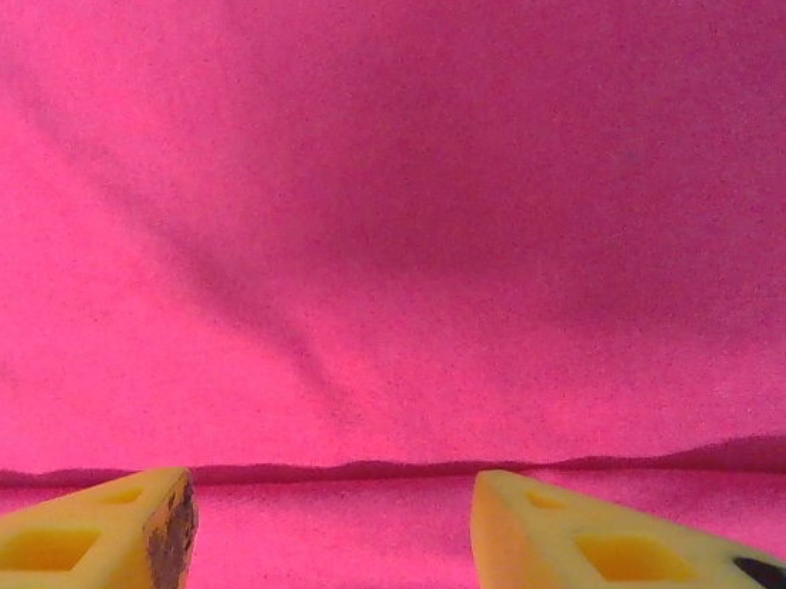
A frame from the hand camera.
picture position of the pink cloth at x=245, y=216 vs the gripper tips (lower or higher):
Higher.
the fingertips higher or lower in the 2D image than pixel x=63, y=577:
Higher.
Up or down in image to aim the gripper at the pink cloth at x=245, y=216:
Up.
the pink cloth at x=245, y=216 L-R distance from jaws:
2.2 cm left.
